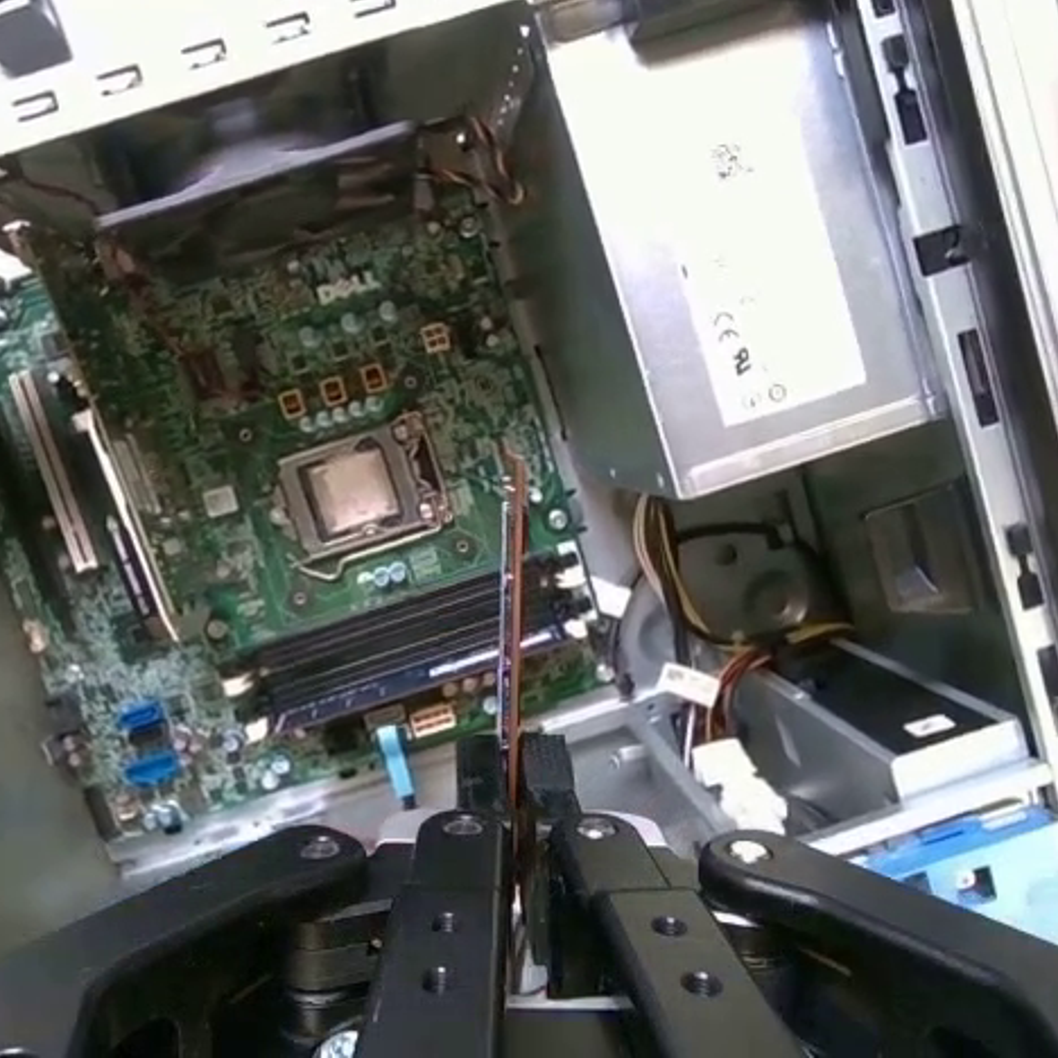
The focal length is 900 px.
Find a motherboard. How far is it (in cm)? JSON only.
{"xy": [236, 475], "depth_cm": 38.9}
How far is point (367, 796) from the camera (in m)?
0.418
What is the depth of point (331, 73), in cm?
23.6
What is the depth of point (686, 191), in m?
0.244
